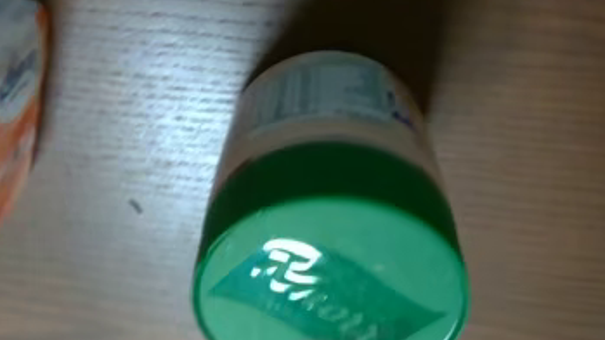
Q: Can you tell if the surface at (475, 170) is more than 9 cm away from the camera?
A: yep
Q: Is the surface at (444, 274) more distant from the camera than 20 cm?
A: nope
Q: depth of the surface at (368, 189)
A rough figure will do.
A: roughly 12 cm
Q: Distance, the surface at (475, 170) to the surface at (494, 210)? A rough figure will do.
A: roughly 2 cm
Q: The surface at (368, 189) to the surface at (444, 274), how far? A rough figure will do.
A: roughly 3 cm
